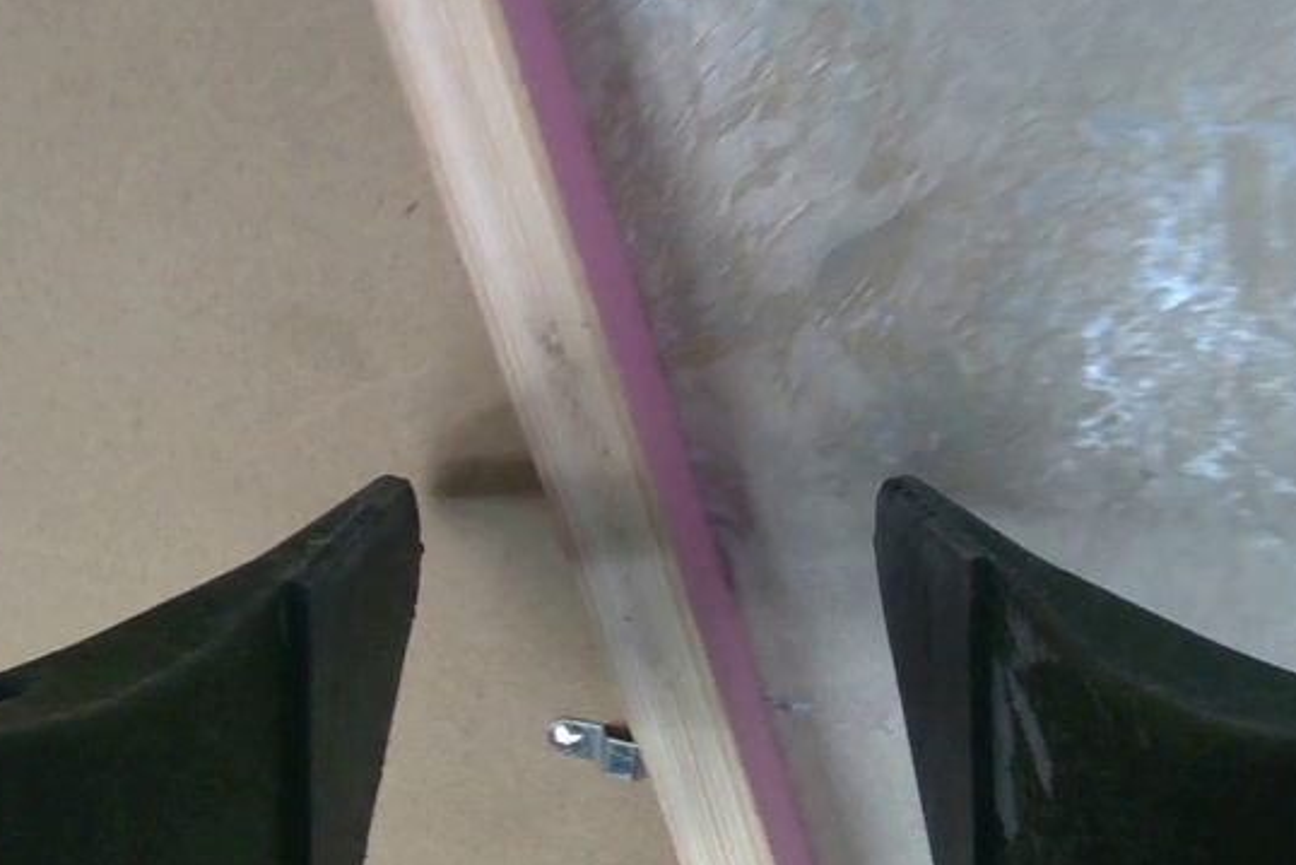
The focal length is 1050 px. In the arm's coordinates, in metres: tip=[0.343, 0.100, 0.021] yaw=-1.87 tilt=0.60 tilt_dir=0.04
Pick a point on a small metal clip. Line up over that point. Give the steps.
Small metal clip: pixel (584, 740)
Spot straight below the gripper: (646, 498)
Gap right in the image ≈ -0.013 m
Gap up in the image ≈ -0.052 m
Image right, in the arm's axes = (cos(yaw), sin(yaw)) = (cos(-1.87), sin(-1.87)) = (-0.295, -0.956)
Image up, in the arm's axes = (-sin(yaw), cos(yaw)) = (0.956, -0.295)
Move = gap right × image right + gap up × image up = -0.013 × (-0.295, -0.956) + (-0.052) × (0.956, -0.295) = (-0.046, 0.028) m
New position = tip + move = (0.343, 0.100) + (-0.046, 0.028) = (0.297, 0.128) m
Length of the move = √((-0.046)² + 0.028²) = 0.054 m
Lined up to begin with (within 0.02 m)? 0.054 ≥ 0.02, so no
